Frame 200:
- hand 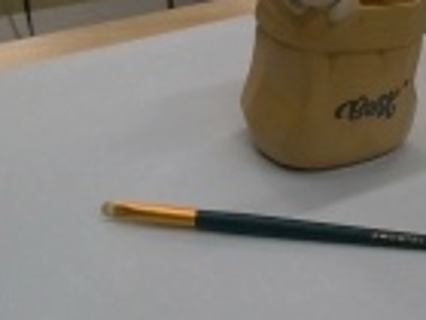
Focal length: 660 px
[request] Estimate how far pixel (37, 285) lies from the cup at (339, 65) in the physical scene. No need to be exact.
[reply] 151 millimeters
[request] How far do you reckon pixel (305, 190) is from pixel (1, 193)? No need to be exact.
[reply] 137 millimeters
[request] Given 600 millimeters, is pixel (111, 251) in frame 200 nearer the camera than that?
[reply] yes
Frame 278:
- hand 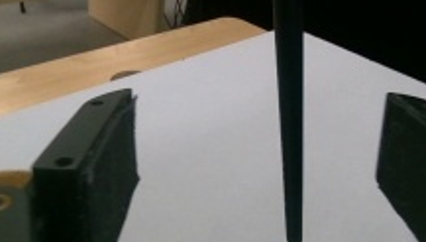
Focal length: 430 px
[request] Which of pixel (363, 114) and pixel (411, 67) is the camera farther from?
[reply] pixel (411, 67)
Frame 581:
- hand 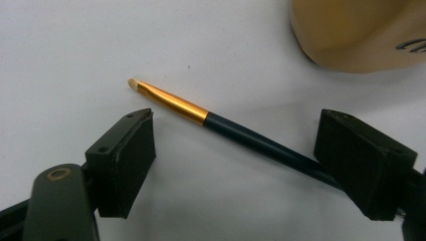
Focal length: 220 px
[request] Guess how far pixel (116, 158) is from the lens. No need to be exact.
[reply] 61 millimeters
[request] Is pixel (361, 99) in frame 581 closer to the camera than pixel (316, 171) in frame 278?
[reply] yes
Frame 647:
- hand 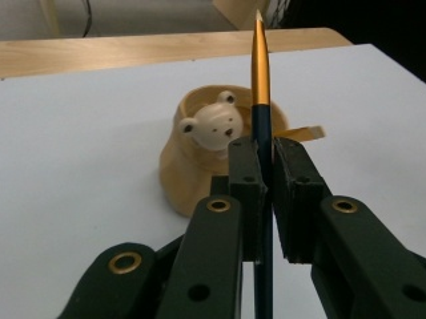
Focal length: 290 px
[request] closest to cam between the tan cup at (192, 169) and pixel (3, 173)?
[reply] the tan cup at (192, 169)
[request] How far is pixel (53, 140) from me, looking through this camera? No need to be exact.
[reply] 248 millimeters
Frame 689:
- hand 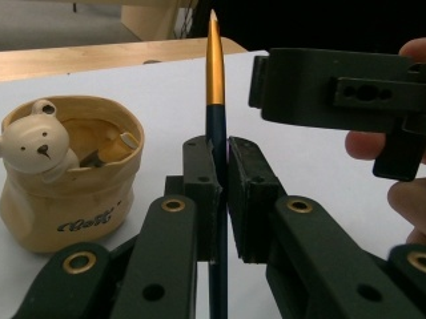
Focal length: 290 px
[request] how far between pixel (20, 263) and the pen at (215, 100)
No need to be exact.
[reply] 165 millimeters
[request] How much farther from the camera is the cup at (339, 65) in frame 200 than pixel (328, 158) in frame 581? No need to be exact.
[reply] 200 millimeters
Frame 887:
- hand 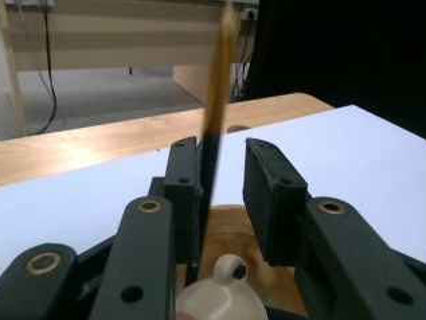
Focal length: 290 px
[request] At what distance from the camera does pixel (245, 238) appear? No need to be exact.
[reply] 150 millimeters
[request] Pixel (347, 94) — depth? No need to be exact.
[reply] 1167 millimeters
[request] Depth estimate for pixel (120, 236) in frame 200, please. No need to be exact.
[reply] 274 millimeters
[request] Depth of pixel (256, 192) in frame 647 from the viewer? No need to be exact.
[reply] 74 millimeters
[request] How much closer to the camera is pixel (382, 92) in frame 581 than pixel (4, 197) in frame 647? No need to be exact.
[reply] 101 millimeters
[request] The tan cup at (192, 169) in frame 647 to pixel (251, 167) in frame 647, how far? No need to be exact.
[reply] 111 millimeters
